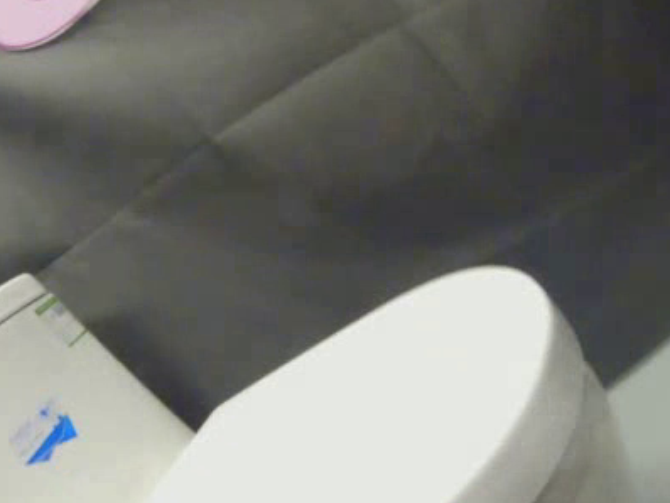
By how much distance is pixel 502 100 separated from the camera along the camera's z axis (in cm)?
69.9

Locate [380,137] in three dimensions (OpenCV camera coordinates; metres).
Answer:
(0.061, -0.174, 0.718)

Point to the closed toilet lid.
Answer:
(363, 475)

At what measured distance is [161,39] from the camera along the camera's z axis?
0.70m

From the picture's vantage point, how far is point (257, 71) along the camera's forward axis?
706mm

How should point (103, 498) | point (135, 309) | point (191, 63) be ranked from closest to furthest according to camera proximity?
point (103, 498) < point (191, 63) < point (135, 309)

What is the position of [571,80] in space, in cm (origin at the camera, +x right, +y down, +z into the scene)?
(32.6, -28.4, 68.9)

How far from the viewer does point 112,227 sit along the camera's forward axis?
29.80 inches

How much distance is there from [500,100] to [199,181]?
42.3cm

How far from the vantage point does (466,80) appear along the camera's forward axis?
69.6 centimetres

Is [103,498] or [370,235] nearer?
[103,498]

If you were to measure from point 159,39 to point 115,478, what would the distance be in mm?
647

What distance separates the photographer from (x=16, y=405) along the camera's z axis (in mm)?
457

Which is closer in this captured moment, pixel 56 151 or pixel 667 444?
pixel 667 444

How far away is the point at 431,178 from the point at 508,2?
1.036 feet

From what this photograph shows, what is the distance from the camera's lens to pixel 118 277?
770 mm

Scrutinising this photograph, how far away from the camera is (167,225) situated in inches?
29.67

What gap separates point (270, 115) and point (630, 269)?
567 millimetres
